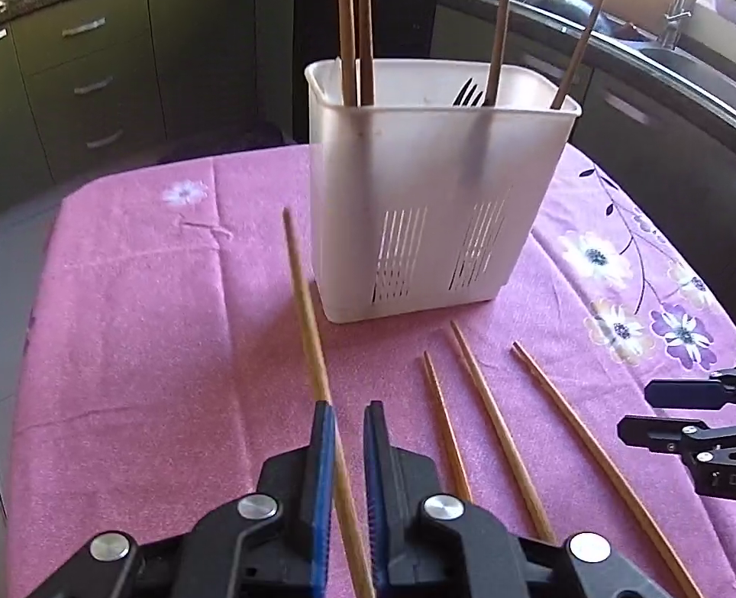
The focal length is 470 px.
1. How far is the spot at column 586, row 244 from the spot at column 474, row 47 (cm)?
Around 67.7 centimetres.
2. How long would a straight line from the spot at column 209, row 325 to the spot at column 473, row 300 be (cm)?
I get 18.6 centimetres.
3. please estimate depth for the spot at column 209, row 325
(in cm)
30.2 centimetres, roughly.
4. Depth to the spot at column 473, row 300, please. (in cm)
33.4 centimetres, roughly.
